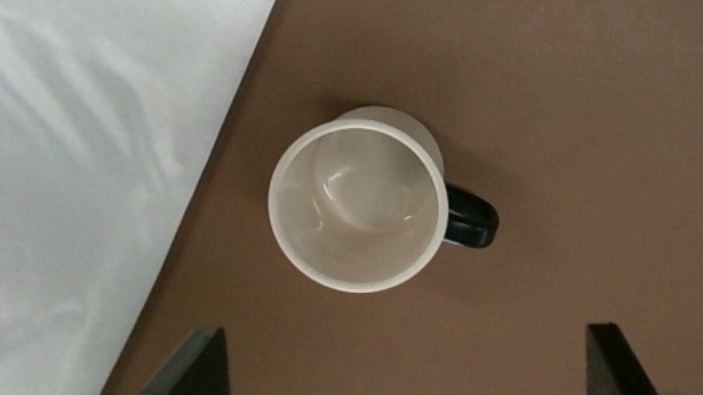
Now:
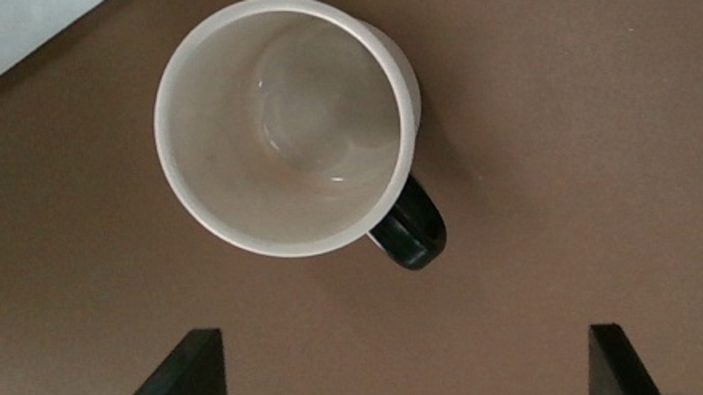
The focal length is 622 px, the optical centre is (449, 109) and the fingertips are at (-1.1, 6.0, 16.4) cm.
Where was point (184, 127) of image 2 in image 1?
[297, 237]
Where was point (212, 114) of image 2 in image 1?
[308, 222]
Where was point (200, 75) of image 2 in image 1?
[290, 204]
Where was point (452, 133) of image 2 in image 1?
[465, 143]
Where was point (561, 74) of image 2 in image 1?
[514, 65]
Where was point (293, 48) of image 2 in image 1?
[332, 152]
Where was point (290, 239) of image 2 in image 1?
[399, 270]
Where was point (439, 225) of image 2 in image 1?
[489, 209]
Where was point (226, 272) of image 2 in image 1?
[372, 314]
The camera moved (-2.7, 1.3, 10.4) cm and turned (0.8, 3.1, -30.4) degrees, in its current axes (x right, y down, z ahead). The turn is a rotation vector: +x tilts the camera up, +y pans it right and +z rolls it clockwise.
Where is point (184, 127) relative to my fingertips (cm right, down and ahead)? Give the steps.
Same point in image 1: (297, 237)
Lens distortion: small
Corrected for the turn = (297, 237) rotated by (-0.8, -3.1, 30.4) degrees = (215, 143)
Disparity in x = 215 - 184 = 31 px
Pixels from centre = 215 - 449 = -234 px
Depth = (focal length × move right - pixels from centre × move ahead) / disparity = (622 × (-2.7) - (-234) × 10.4) / 31 = (-1679.4 - (-2433.6)) / 31 = 754.2 / 31 = 24.3 cm
Right of the camera = (x - centre x) × depth / focal length = (184 - 449) × 24.3 / 622 = -10.4 cm
Down from the camera = (y - centre y) × depth / focal length = (127 - 109) × 24.3 / 622 = 0.7 cm
Offset = (right, down, depth) - fingertips = (-10.4, 0.7, 24.3) - (-1.1, 6.0, 16.4) = (-9.3, -5.3, 7.9) cm
Would closing now pinch that exact spot? no
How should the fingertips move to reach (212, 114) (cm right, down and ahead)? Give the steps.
Same point in image 1: (308, 222)
Lens distortion: small
Corrected for the turn = (308, 222) rotated by (-0.8, -3.1, 30.4) degrees = (232, 135)
Disparity in y = 135 - 114 = 21 px
Pixels from centre = 135 - 109 = 26 px
Depth = (focal length × move down - pixels from centre × move ahead) / disparity = (622 × 1.3 - 26 × 10.4) / 21 = (808.6 - 270.4) / 21 = 538.2 / 21 = 25.6 cm
Right of the camera = (x - centre x) × depth / focal length = (212 - 449) × 25.6 / 622 = -9.8 cm
Down from the camera = (y - centre y) × depth / focal length = (114 - 109) × 25.6 / 622 = 0.2 cm
Offset = (right, down, depth) - fingertips = (-9.8, 0.2, 25.6) - (-1.1, 6.0, 16.4) = (-8.7, -5.8, 9.2) cm
Would closing now pinch that exact spot? no
